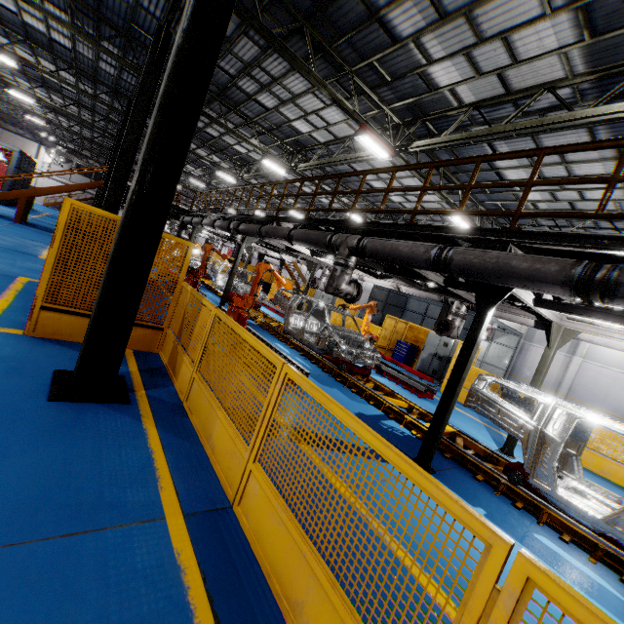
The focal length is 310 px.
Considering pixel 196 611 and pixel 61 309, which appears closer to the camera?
pixel 196 611

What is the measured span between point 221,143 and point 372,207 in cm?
1126

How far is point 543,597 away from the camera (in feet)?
10.9

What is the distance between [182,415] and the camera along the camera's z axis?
4254mm

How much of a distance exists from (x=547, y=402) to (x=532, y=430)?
21.0 inches

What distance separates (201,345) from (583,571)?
588cm

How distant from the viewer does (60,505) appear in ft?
7.93

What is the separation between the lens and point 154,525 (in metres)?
2.54

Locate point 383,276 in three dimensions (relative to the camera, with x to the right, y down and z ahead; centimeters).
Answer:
(276, -137, 1200)

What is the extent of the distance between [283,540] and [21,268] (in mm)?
10316

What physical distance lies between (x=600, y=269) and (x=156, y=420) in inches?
222

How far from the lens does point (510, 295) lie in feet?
21.8

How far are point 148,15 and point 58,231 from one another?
10968mm

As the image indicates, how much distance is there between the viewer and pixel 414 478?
1.72 metres

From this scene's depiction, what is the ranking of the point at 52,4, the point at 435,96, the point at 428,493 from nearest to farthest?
1. the point at 428,493
2. the point at 435,96
3. the point at 52,4

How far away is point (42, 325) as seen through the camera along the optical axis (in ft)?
16.4

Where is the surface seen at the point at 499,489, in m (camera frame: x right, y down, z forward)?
(3.25, 3.08, 5.40)

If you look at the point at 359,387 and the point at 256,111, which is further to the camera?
the point at 256,111

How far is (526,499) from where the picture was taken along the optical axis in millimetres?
5227

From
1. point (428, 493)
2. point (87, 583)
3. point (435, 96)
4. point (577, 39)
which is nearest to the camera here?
point (428, 493)

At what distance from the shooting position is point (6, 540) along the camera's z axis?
205 cm

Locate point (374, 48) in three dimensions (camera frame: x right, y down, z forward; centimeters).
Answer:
(178, -747, 884)

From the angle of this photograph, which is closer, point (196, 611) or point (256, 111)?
point (196, 611)
